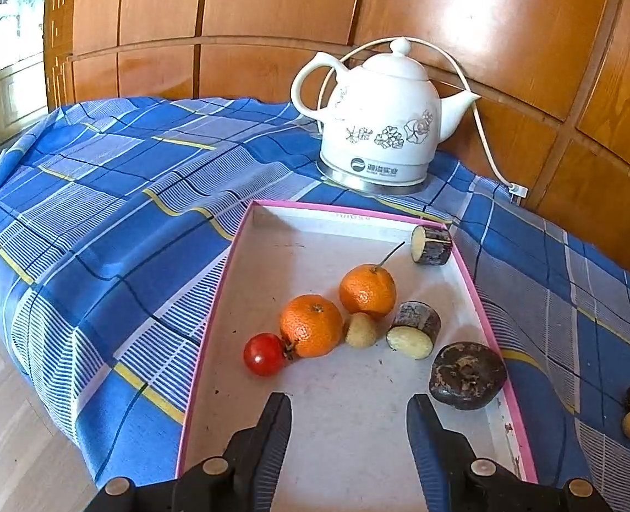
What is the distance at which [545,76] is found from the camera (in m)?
0.38

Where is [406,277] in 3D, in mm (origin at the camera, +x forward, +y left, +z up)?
(284, -78, -18)

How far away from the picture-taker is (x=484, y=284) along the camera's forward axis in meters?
0.28

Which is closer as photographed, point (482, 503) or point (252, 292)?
point (482, 503)

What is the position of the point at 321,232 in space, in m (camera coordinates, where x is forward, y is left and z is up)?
(0.320, -0.006, 0.022)

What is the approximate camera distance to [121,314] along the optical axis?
0.21 m

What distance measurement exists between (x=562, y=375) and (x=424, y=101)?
1.062 ft

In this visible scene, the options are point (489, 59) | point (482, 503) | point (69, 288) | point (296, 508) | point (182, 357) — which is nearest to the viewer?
point (482, 503)

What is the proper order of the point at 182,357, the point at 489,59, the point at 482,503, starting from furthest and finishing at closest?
the point at 489,59
the point at 182,357
the point at 482,503

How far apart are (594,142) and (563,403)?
43.3cm

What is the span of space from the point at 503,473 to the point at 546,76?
54.9 cm

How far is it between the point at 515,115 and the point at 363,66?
261 mm

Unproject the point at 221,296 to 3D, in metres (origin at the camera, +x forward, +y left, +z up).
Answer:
(0.218, 0.062, -0.025)

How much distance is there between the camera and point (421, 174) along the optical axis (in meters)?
0.42

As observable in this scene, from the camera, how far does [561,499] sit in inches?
1.91

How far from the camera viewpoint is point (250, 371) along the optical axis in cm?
19.8

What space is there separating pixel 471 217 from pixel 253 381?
33.2 cm

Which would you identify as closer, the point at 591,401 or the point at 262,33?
the point at 591,401

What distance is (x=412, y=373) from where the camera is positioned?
0.684 feet

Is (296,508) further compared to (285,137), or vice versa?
(285,137)

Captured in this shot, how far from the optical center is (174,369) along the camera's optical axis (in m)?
0.19

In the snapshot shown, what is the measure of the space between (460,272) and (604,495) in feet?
0.74

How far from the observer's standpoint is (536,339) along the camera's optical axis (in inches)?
9.85
